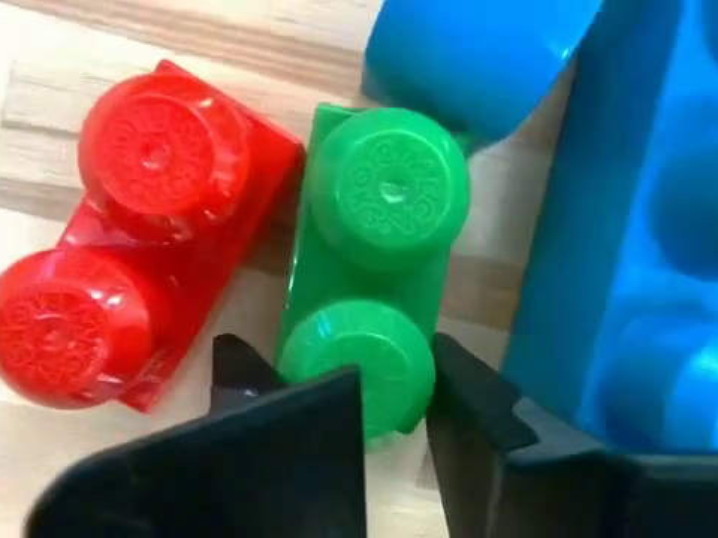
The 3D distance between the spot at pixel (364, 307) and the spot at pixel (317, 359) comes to 0.01 metres.
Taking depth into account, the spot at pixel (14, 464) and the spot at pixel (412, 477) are 0.09 metres apart.
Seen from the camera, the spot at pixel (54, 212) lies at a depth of 0.11 metres.
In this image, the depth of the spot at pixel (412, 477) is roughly 0.12 metres.
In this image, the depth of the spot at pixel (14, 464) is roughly 0.11 metres.
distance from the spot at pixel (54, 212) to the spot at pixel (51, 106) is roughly 0.02 metres
